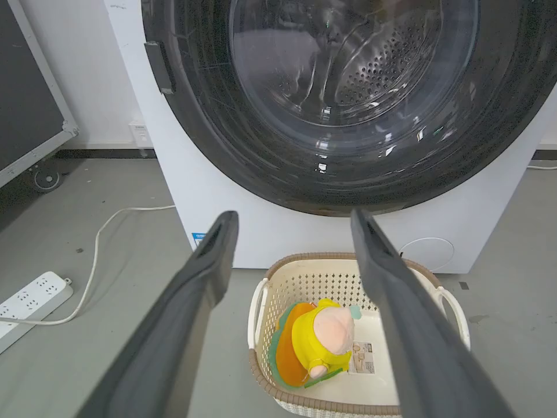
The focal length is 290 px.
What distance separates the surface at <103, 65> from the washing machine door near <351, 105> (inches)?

Between the surface at <103, 65> and the washing machine door near <351, 105>, the distance is 36.5 in.

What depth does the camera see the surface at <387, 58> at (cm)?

In this image, the depth of the surface at <387, 58> is roughly 37.4 cm.

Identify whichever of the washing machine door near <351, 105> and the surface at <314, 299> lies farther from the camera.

Of the washing machine door near <351, 105> and the surface at <314, 299>, the one farther from the camera is the surface at <314, 299>.

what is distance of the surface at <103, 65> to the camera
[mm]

The surface at <103, 65> is at a depth of 951 mm.

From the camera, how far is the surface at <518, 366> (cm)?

The range from the camera to the surface at <518, 366> is 46.4 cm.

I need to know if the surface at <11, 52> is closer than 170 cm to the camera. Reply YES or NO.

YES

